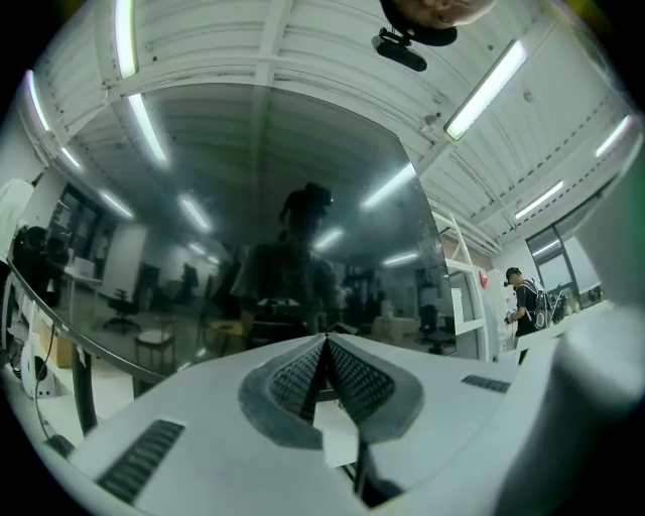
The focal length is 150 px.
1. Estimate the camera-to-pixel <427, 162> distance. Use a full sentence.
Seen from the camera, pixel <427, 162> lies at a depth of 4.6 ft.
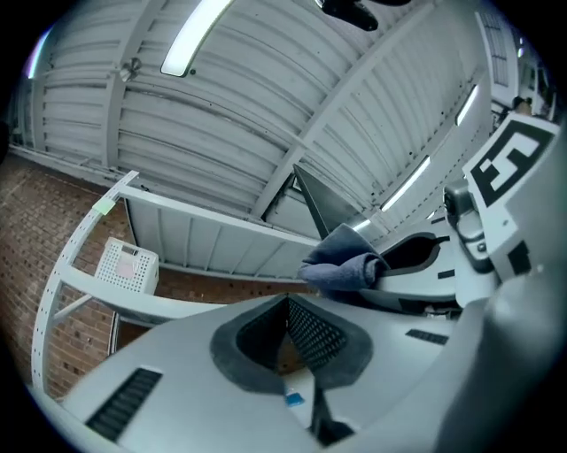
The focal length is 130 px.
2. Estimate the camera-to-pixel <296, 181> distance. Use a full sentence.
Seen from the camera, pixel <296, 181> lies at a depth of 4.6 ft.
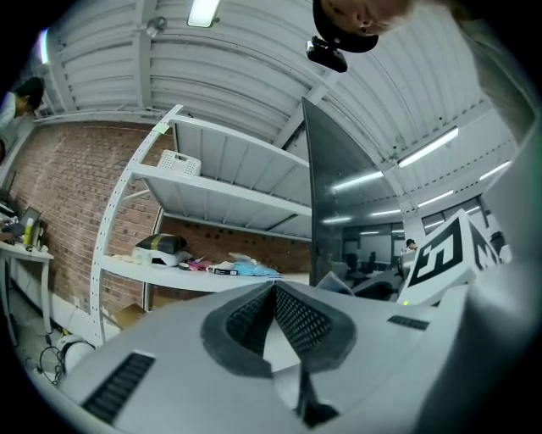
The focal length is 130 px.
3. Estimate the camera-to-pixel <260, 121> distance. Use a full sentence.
Seen from the camera, pixel <260, 121> lies at a depth of 5.0 ft.
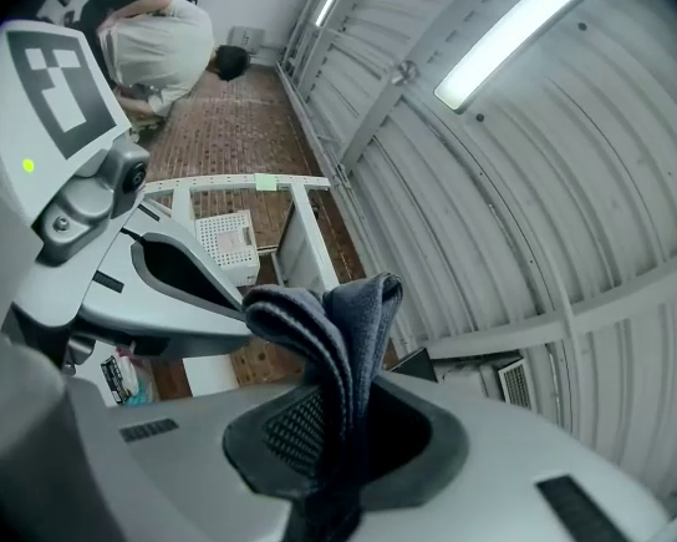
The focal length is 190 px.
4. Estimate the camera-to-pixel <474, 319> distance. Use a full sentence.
Seen from the camera, pixel <474, 319> lies at a depth of 3.7 ft.
